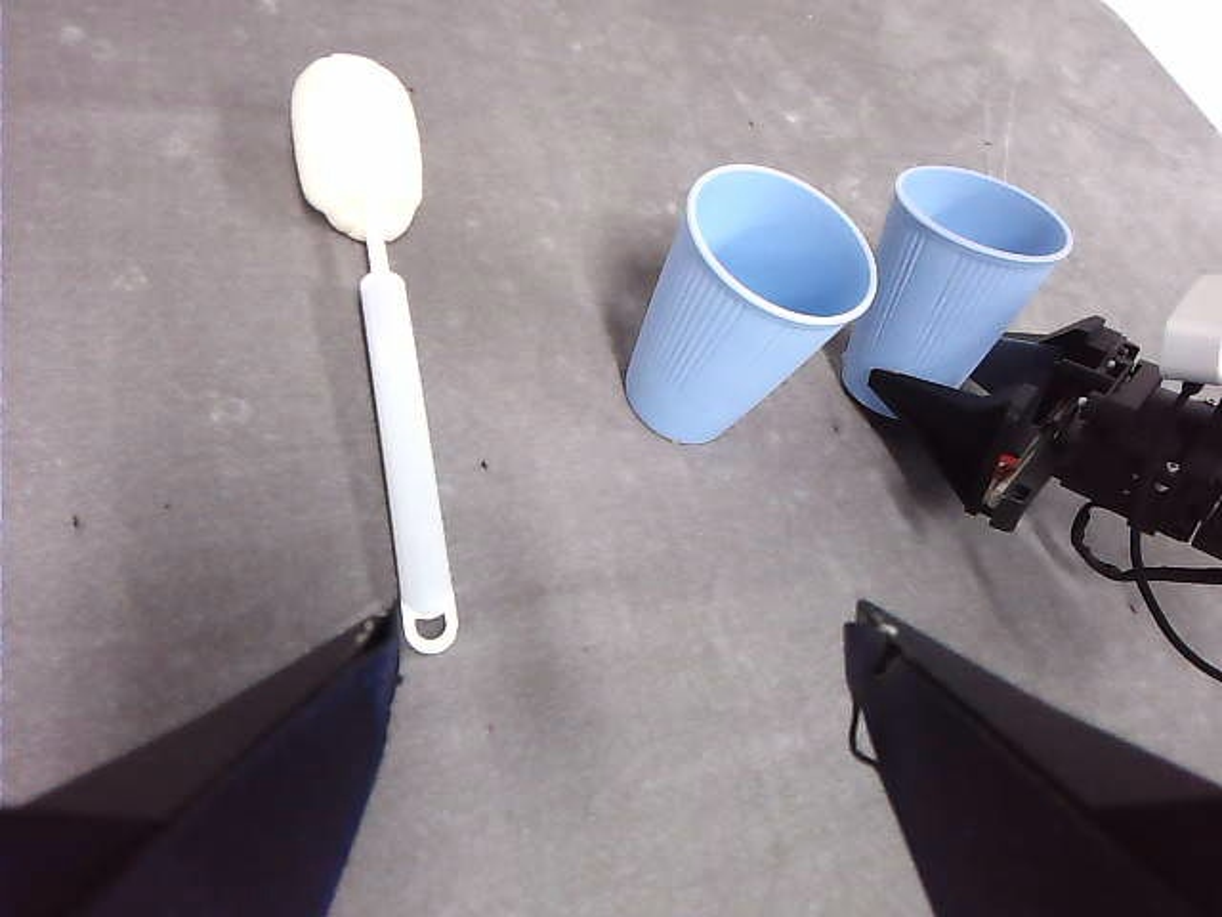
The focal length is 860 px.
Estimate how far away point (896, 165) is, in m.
0.614
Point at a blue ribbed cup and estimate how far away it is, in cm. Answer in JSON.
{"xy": [770, 268], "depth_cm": 39.3}
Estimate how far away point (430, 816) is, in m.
0.285
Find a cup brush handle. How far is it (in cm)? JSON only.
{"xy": [426, 587], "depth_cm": 31.3}
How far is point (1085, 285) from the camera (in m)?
0.614
